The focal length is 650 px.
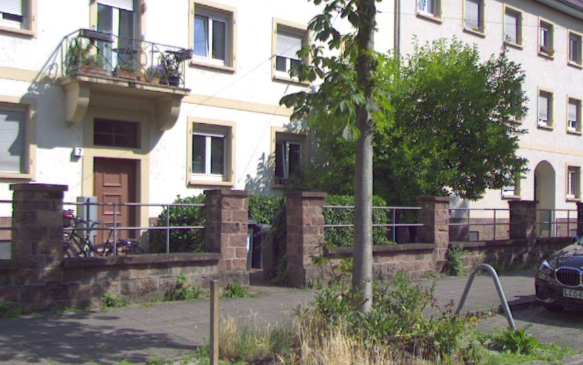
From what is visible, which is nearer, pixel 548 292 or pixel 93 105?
pixel 548 292

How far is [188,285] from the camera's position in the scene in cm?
943

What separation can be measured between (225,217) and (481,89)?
967 cm

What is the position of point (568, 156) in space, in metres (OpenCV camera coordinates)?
(12.46, -1.11, 29.30)

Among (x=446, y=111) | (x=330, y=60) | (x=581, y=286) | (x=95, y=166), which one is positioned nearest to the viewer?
(x=330, y=60)

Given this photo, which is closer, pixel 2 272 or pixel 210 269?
pixel 2 272

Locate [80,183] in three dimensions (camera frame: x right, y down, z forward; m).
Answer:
(-4.79, 0.02, 14.71)

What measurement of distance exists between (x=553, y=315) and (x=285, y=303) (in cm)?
393

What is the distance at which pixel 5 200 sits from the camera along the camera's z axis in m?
8.14

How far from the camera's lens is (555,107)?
28593 mm

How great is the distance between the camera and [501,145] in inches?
663

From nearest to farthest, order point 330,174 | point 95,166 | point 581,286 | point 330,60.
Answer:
point 330,60 → point 581,286 → point 95,166 → point 330,174

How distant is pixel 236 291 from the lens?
9.90 meters

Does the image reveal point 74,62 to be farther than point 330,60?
Yes

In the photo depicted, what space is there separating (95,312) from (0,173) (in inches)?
263

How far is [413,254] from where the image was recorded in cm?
1285

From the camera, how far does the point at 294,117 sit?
6518 mm

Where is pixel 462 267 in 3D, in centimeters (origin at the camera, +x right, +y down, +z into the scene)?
(358, 172, 1359)

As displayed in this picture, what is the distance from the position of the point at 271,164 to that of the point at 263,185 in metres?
0.61

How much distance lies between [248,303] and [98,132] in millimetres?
10149

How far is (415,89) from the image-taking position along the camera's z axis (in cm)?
1800

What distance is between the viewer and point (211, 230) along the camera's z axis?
401 inches

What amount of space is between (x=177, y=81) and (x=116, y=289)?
8413 millimetres
